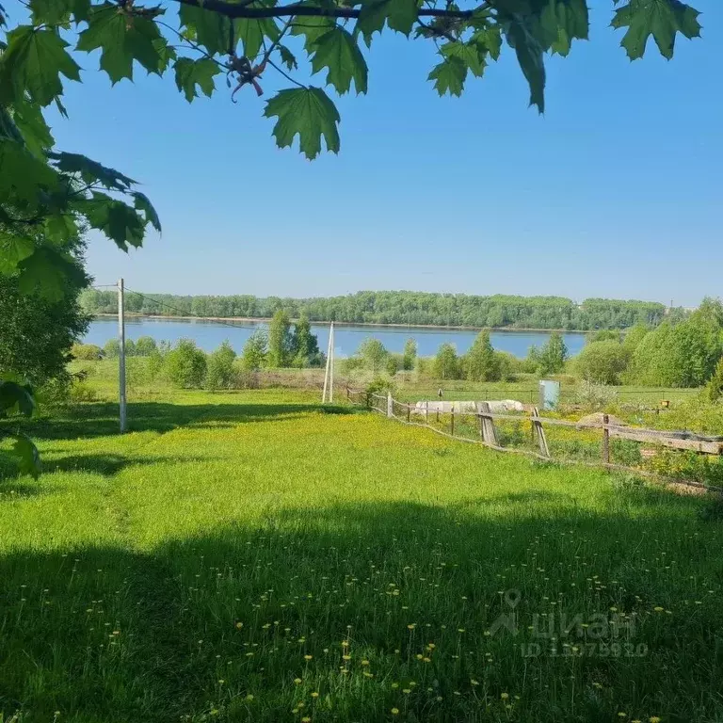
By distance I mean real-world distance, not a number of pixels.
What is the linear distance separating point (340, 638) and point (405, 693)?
0.97 meters

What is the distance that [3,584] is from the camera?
5.29 metres

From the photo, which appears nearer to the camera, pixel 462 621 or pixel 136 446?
pixel 462 621

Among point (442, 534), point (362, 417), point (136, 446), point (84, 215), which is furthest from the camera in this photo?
point (362, 417)

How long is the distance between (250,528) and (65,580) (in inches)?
94.6

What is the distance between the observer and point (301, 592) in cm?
504

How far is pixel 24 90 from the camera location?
166cm

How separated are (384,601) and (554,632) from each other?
1264 millimetres

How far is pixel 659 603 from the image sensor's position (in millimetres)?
4766

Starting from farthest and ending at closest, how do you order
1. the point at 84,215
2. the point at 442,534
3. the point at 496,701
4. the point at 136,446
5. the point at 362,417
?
1. the point at 362,417
2. the point at 136,446
3. the point at 442,534
4. the point at 496,701
5. the point at 84,215

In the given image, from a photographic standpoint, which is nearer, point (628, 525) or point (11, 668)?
point (11, 668)

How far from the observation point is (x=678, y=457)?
1138 centimetres

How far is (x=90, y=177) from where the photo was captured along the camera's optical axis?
7.88ft

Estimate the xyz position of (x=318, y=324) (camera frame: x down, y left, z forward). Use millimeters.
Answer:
(-4364, 5026, 72938)

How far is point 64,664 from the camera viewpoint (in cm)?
385

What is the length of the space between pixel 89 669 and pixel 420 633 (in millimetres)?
2129

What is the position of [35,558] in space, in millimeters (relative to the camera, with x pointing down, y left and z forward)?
(1915, 3167, 6035)

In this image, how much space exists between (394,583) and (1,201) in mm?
4249

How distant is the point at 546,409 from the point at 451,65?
41.2m

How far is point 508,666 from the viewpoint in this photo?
3791mm

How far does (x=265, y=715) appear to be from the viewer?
3.27m

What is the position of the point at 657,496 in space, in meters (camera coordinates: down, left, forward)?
(2.13, -4.66, 9.78)

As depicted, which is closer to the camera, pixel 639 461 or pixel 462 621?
pixel 462 621
